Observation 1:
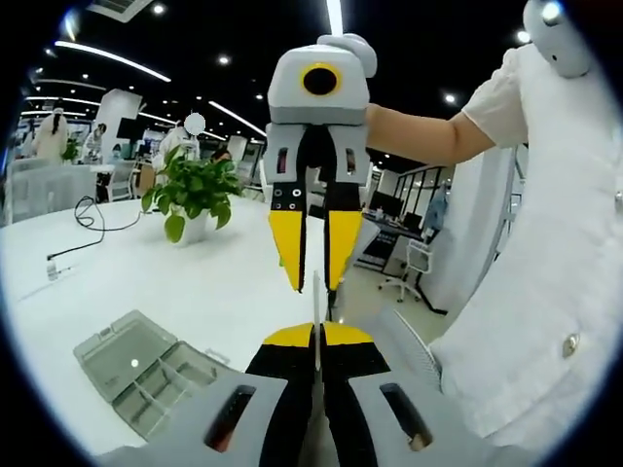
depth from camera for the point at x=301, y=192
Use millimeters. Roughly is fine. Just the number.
132
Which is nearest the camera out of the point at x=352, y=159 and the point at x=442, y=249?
point at x=352, y=159
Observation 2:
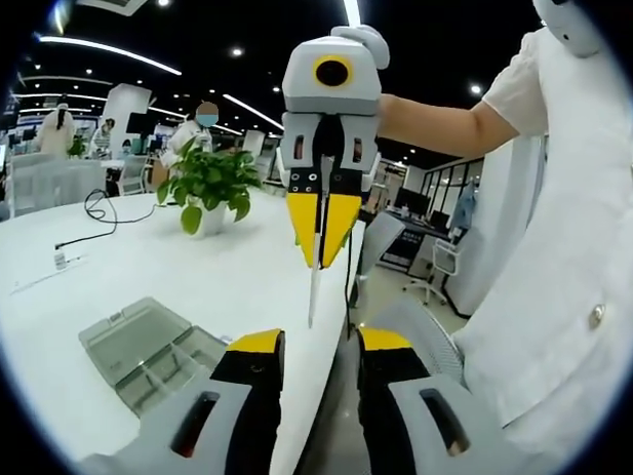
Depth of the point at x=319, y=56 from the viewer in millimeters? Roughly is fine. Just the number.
110
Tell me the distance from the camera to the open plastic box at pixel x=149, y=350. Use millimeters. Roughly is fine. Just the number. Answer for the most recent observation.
188
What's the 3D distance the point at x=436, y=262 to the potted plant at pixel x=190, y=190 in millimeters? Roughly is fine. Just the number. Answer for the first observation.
2668
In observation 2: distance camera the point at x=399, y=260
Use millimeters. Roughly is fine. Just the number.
2903
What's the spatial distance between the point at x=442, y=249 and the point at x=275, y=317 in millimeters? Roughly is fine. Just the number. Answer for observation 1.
2495
